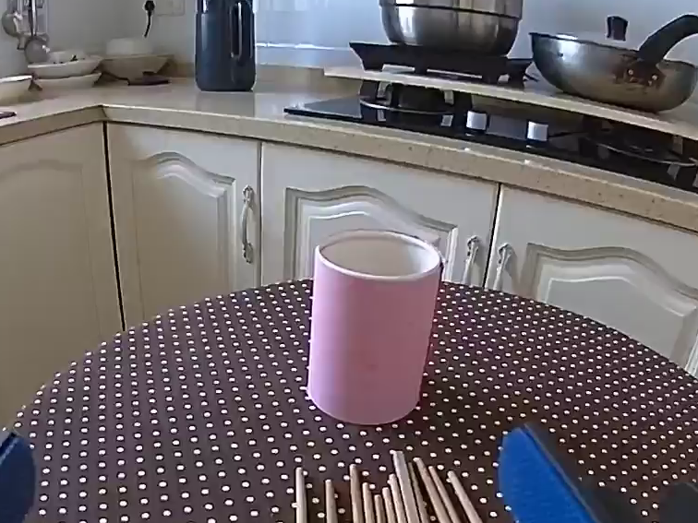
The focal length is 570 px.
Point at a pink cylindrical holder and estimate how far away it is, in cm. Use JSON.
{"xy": [374, 339], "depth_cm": 34.8}
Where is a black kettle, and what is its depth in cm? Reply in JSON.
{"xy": [226, 41], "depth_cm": 123.5}
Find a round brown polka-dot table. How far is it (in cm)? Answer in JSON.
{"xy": [169, 487], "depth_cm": 32.1}
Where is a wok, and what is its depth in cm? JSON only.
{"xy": [612, 72], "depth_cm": 71.9}
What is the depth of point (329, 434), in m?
0.37
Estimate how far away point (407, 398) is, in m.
0.38
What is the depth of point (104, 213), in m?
1.23
